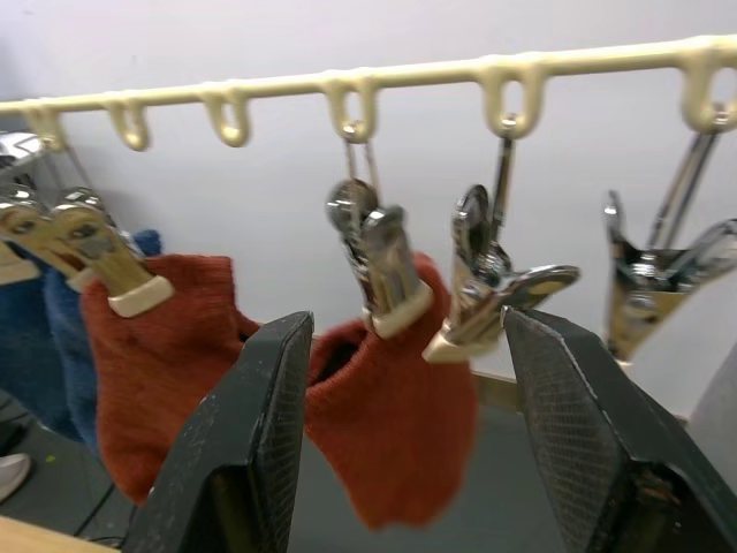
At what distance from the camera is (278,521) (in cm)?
6.9

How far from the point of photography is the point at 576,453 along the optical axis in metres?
0.071

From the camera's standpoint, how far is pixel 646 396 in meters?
0.070

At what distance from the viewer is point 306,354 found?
0.099 metres

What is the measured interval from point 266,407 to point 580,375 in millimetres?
50

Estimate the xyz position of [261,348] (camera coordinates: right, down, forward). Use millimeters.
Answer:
(-20, 14, 82)

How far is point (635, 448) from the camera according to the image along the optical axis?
0.200 feet

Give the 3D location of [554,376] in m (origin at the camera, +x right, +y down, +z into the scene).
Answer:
(0.033, 0.018, 0.081)

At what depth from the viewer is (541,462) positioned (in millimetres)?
87

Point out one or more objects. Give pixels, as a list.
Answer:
- silver clip (375, 258)

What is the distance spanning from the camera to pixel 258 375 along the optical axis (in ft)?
0.247

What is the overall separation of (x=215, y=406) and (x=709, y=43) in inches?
6.77

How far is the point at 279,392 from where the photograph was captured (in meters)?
0.074
